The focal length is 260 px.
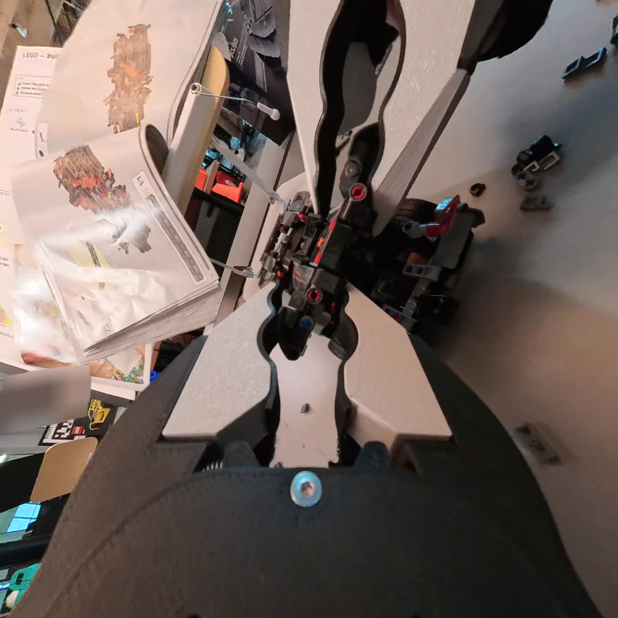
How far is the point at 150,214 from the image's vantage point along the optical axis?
245 millimetres

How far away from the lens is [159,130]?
11.40 inches

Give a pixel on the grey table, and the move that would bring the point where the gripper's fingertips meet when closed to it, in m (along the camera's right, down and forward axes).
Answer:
(535, 334), offset (0.122, 0.029, -0.012)

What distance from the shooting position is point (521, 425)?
132 millimetres

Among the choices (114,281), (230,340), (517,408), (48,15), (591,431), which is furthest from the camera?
(48,15)

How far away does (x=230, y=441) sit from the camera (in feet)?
0.21

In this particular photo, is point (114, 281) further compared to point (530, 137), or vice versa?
point (114, 281)

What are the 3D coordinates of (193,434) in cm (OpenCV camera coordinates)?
(-2.8, 3.0, 6.2)

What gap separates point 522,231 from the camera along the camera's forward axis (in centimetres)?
15.8

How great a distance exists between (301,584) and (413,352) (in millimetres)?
65

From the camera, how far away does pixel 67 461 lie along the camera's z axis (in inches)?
59.40

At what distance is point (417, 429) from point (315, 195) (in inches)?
4.45

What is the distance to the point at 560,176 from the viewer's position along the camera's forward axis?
150mm

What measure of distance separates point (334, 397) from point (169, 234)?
8.70 inches

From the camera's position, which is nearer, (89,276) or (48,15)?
(89,276)

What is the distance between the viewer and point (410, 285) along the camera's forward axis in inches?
6.25

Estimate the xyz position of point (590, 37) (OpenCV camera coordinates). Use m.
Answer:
(0.170, -0.164, 0.156)

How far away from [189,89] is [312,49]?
0.28m

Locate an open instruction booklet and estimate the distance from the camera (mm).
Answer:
(134, 234), 257 mm
